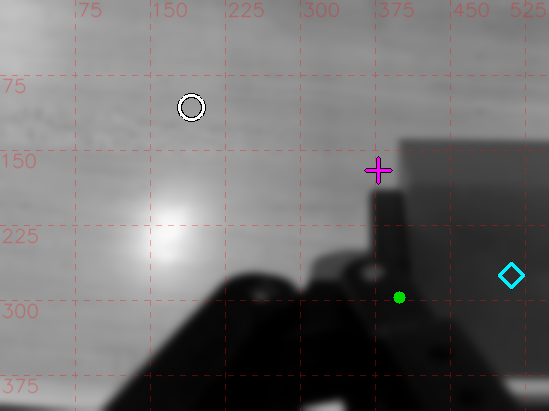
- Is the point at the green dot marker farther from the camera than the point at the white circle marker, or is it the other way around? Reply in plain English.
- For the point at the green dot marker versus the point at the white circle marker, the deeper object is the point at the white circle marker.
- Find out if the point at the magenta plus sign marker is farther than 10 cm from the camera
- yes
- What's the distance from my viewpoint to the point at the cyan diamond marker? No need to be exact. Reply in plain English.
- Looking through the camera, the point at the cyan diamond marker is about 14 cm away.
